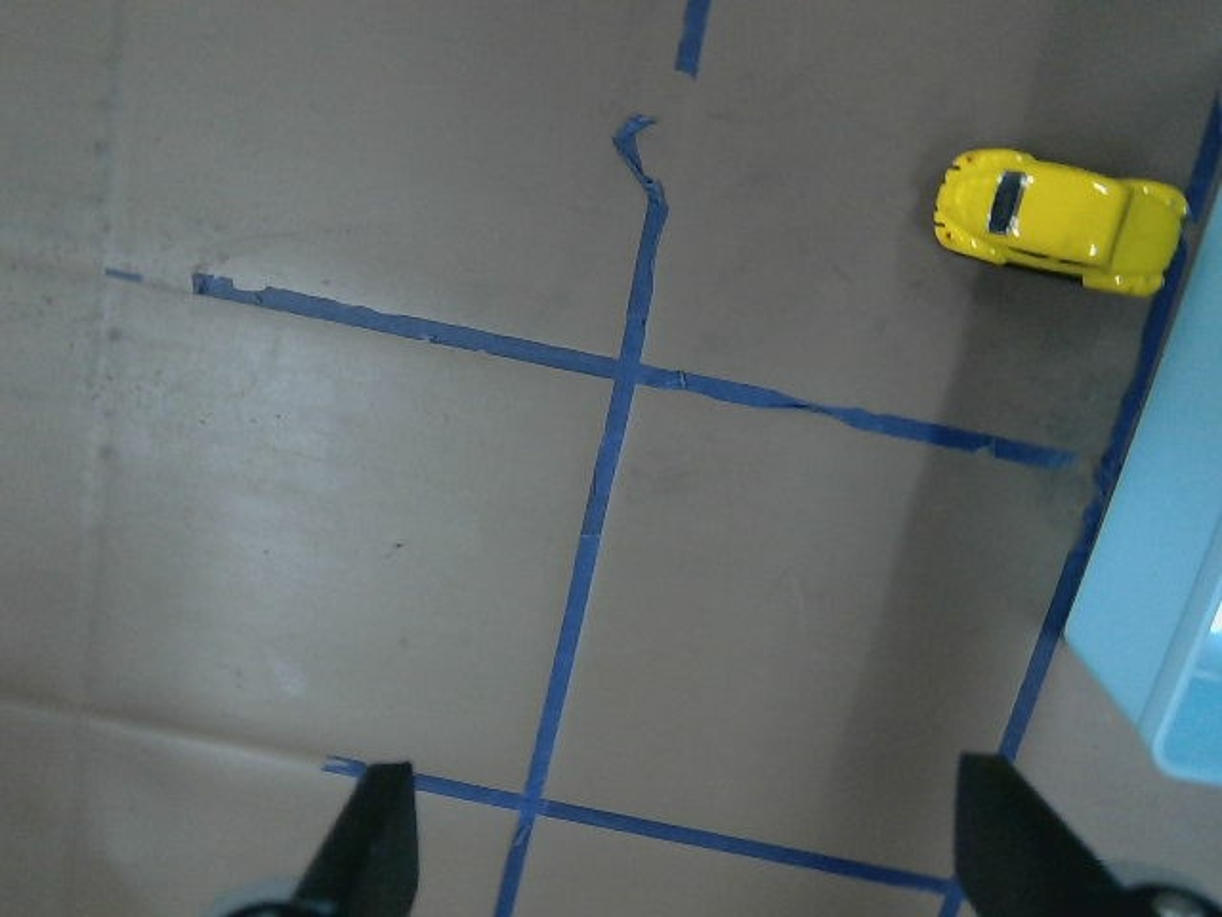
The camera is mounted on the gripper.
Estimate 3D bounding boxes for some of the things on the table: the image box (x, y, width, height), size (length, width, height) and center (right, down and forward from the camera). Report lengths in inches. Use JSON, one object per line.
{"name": "yellow toy car", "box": [934, 149, 254, 147], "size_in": [4.1, 1.9, 1.4], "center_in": [7.7, -4.1, 15.0]}

